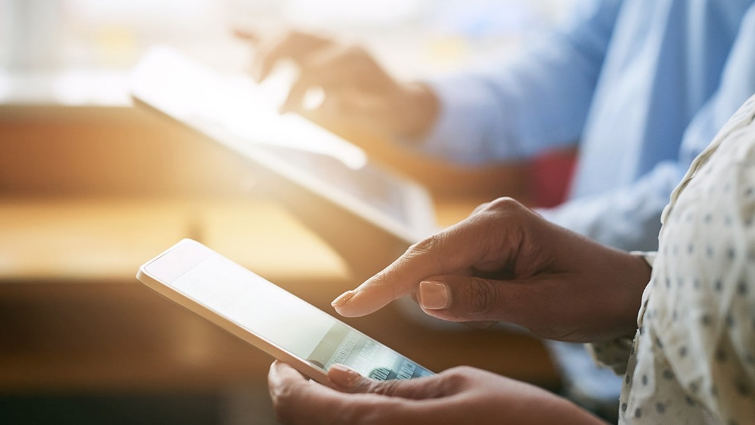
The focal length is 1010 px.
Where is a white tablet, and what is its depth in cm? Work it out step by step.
Position in the image: (291, 157)
Opposite edges: (142, 59), (420, 238)
Size in the image = √((420 − 142)² + (238 − 59)²) = 331 px
Real size ≈ 22.0 cm
Distance = focal length × real size ÷ size in the image = 1010 × 22.0 ÷ 331 = 67.1 cm
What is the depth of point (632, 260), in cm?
49.0
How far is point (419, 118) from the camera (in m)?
0.839
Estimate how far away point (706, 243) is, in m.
0.378
